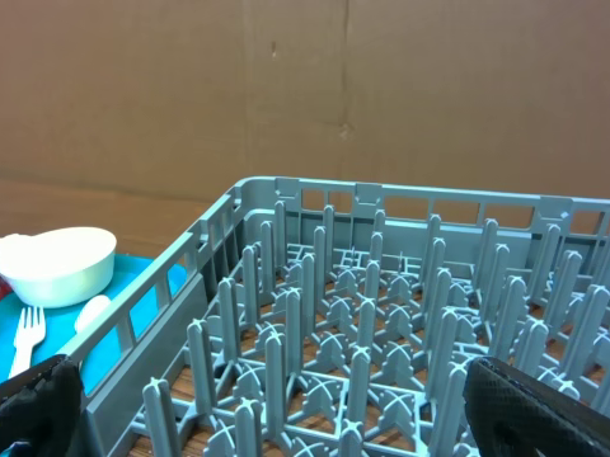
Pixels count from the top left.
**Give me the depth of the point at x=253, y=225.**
49.9 centimeters from the camera.

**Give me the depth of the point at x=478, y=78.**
51.9 centimeters from the camera.

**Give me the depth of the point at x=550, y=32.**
48.3 centimeters from the camera.

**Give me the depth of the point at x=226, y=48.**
59.0 centimeters from the camera.

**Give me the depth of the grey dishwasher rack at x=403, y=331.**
37.4 centimeters from the camera.

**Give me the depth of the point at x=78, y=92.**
69.5 centimeters from the camera.

